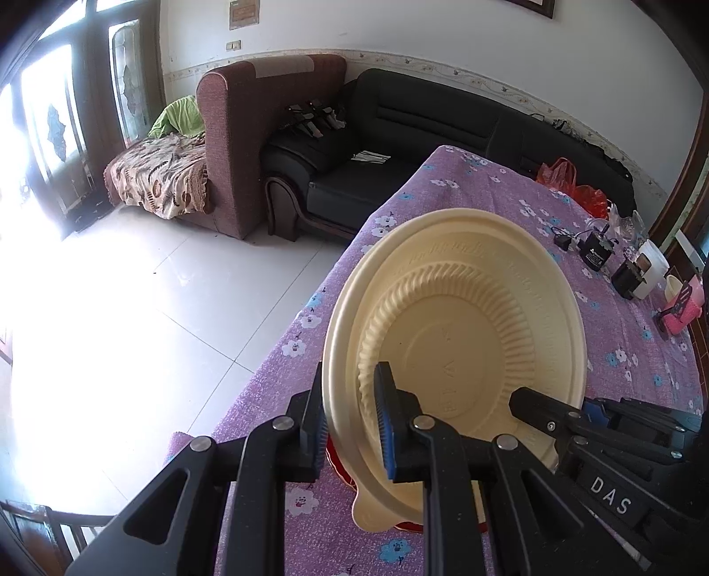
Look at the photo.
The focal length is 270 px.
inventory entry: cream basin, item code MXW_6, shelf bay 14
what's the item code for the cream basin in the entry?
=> it's MXW_6
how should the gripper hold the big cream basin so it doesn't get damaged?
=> grip it gently by the rim so the thin wall doesn't bend or crack.
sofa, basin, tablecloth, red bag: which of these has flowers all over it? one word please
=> tablecloth
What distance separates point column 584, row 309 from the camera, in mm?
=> 292 mm.
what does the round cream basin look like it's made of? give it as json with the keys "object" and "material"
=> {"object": "basin", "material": "plastic"}
